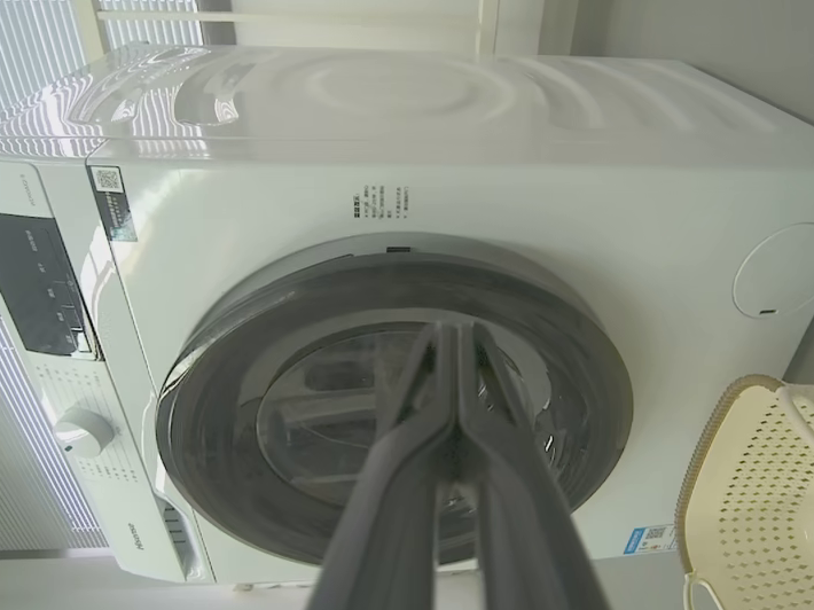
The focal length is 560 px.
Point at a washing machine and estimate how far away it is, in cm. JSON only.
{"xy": [240, 205], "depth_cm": 46.3}
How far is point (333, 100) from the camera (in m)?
0.59
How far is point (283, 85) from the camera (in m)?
0.63
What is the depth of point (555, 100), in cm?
65.0
